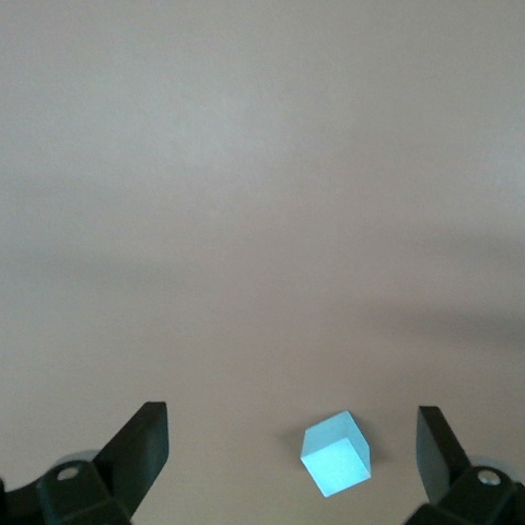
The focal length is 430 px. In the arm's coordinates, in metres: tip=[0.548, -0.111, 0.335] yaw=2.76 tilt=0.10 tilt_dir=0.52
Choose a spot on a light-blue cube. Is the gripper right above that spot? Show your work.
Light-blue cube: at (337, 453)
Spot straight below the gripper: (329, 271)
Error right in the image ≈ 0.009 m
Error up in the image ≈ -0.202 m
Image right, in the arm's axes = (cos(yaw), sin(yaw)) = (cos(2.76), sin(2.76)) = (-0.928, 0.372)
Image up, in the arm's axes = (-sin(yaw), cos(yaw)) = (-0.372, -0.928)
Move = error right × image right + error up × image up = 0.009 × (-0.928, 0.372) + (-0.202) × (-0.372, -0.928) = (0.067, 0.191) m
Goal = tip + move = (0.548, -0.111) + (0.067, 0.191) = (0.615, 0.080) m
Distance to move = √(0.067² + 0.191²) = 0.202 m
Lined up (within 0.02 m)? 0.202 ≥ 0.02, so no
